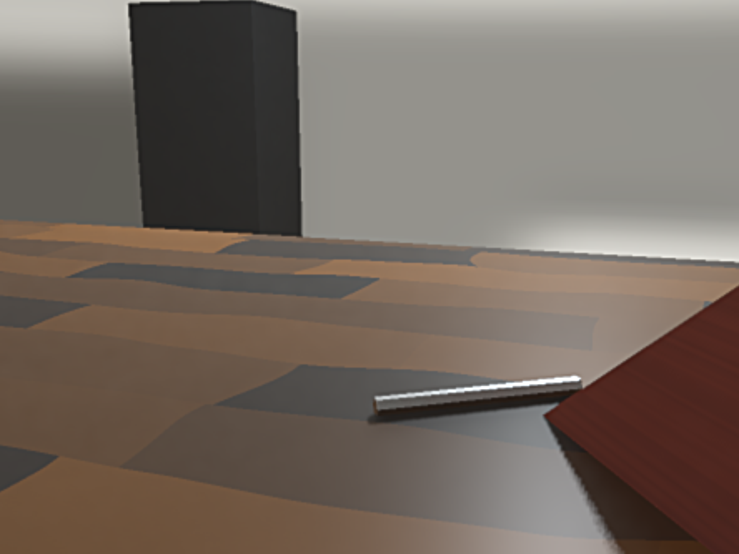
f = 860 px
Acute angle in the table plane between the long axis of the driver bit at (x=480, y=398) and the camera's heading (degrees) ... 75
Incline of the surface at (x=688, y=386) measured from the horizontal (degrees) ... 90
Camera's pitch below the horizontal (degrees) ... 11
